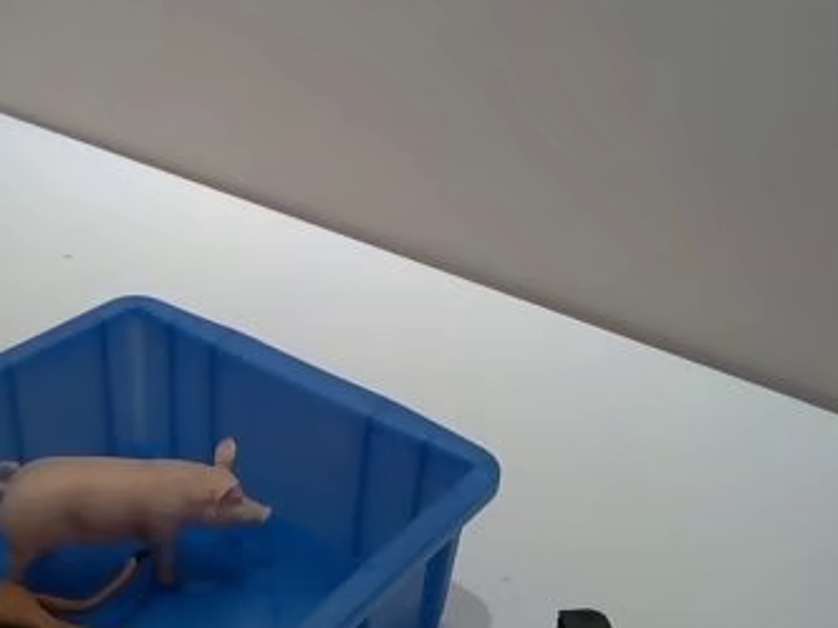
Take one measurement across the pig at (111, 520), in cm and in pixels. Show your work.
Actual size ≈ 9.2 cm
Endpoints: (3, 531), (267, 505)
Size in the image = √((267 − 3)² + (531 − 505)²) = 265 px
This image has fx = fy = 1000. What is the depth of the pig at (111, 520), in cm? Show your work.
Distance from the camera = focal length × actual size ÷ size in the image = 1000 × 9.2 ÷ 265 = 34.7 cm
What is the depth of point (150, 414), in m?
0.419
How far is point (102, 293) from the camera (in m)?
0.548
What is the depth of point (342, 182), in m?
0.620
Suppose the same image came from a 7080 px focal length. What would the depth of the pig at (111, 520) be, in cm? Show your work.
Distance from the camera = focal length × actual size ÷ size in the image = 7080 × 9.2 ÷ 265 = 245.8 cm
